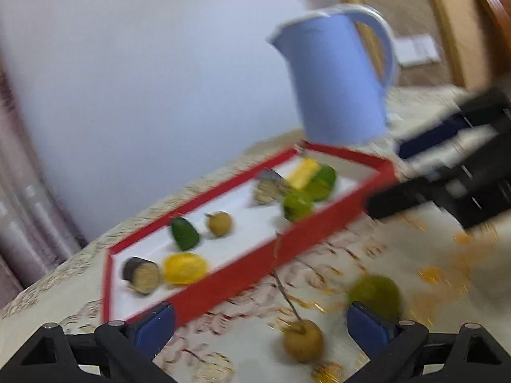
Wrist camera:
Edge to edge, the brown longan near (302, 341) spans 2.5 centimetres.
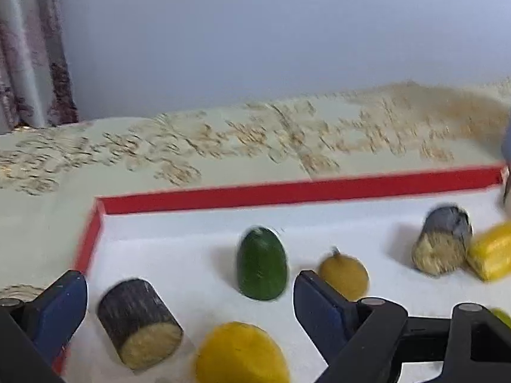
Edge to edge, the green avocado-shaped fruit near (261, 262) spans 2.9 centimetres.
